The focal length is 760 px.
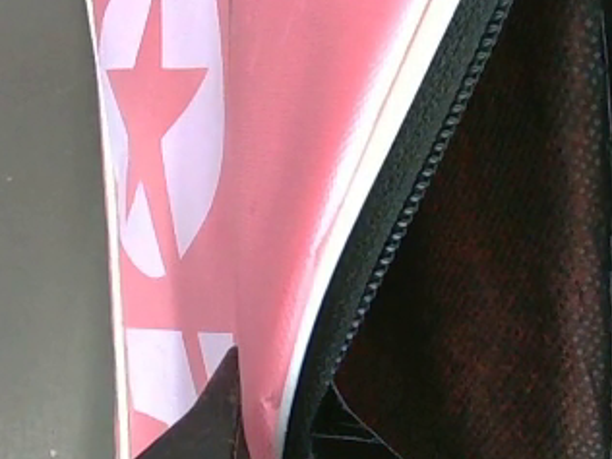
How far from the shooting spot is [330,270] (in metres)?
0.091

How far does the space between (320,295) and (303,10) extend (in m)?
0.039

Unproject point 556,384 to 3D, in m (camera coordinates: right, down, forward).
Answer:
(0.046, 0.028, 0.139)

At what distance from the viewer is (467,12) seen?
88mm

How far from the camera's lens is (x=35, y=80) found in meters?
0.271

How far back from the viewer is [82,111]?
279 millimetres

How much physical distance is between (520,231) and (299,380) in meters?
0.064

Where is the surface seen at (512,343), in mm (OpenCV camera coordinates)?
(39, 22, 144)

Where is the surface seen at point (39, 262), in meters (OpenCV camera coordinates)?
(-0.098, 0.012, 0.273)

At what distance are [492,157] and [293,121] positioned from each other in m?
0.055

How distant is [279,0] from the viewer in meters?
0.108

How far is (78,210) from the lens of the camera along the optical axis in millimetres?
279

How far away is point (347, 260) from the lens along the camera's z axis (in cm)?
9.1

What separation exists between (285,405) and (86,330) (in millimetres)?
202

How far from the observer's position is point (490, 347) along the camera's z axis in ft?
0.482

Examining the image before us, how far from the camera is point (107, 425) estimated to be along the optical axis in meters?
0.286

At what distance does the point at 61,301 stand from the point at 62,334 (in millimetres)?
12

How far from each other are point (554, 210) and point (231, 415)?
71mm
